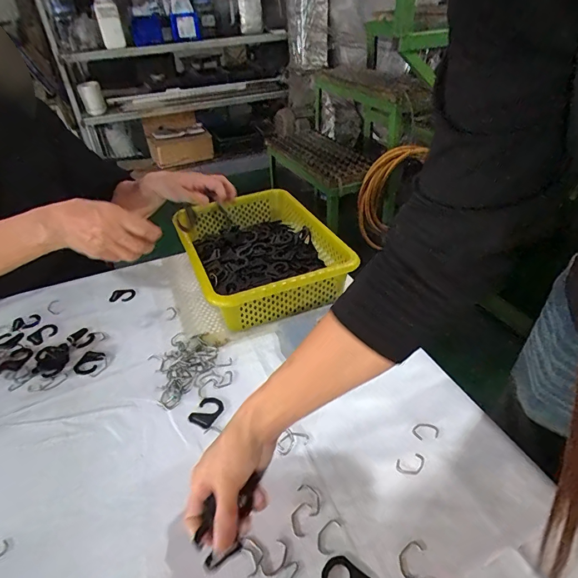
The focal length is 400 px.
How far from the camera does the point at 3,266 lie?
0.524 meters

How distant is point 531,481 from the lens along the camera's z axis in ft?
1.429

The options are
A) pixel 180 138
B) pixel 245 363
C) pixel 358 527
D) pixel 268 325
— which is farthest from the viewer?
pixel 180 138

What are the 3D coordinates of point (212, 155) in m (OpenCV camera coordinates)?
(-0.533, -0.921, 2.738)

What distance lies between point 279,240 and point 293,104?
188.9 centimetres

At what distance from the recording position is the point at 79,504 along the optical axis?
43.8 cm

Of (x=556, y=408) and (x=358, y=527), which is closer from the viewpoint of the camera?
(x=358, y=527)

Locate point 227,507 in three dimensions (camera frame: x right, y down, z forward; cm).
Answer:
(-5.4, 18.9, 34.2)

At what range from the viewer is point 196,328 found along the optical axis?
0.661 m

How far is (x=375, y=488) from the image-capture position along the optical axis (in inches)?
17.07

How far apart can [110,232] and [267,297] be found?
239 mm

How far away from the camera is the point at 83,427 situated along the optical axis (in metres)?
0.516

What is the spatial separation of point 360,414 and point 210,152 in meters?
2.568

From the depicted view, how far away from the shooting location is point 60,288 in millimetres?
769

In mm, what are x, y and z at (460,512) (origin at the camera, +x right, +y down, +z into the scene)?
(178, 231, 410)

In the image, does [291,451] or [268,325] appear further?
[268,325]

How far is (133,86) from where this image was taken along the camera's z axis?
228.2 centimetres

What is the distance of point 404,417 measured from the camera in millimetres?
506

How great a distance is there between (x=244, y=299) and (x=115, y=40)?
6.774 ft

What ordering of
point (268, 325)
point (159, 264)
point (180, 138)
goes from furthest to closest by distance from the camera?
point (180, 138) > point (159, 264) > point (268, 325)

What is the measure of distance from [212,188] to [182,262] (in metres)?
0.209

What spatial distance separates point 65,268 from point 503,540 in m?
0.763
